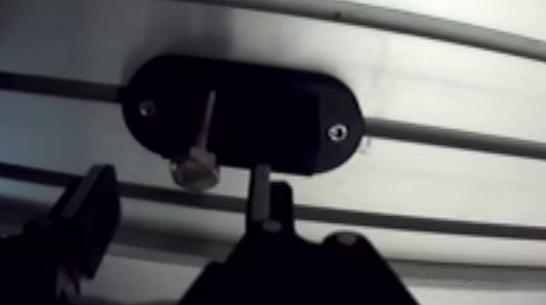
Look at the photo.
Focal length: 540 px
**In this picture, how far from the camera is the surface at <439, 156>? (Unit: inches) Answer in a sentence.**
The surface at <439, 156> sits 9.6 in from the camera.

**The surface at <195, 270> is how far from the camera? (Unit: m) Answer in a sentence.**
The surface at <195, 270> sits 0.261 m from the camera.

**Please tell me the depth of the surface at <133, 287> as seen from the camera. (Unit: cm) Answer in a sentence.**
In this image, the depth of the surface at <133, 287> is roughly 26.9 cm.

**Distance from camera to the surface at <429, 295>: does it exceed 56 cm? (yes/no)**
No.

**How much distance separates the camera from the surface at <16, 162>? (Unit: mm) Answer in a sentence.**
The camera is separated from the surface at <16, 162> by 247 mm.

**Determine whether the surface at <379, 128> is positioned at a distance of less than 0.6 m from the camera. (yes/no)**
Yes.

